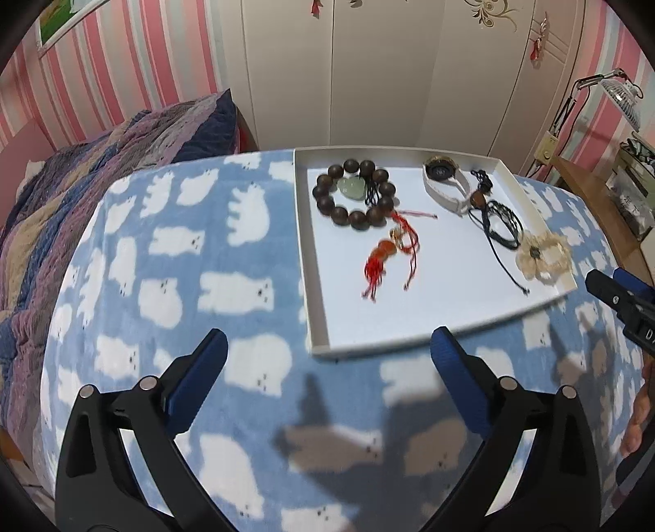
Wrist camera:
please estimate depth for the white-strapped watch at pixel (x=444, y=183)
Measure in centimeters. ~31.4 centimeters
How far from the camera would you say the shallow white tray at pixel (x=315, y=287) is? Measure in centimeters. ~22.4 centimeters
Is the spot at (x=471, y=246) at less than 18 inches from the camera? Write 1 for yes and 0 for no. 1
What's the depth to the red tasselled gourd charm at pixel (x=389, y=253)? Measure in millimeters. ~246 millimeters
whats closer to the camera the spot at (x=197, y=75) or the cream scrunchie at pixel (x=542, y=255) the cream scrunchie at pixel (x=542, y=255)
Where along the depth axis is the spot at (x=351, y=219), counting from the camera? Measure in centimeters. ~25.3 centimeters
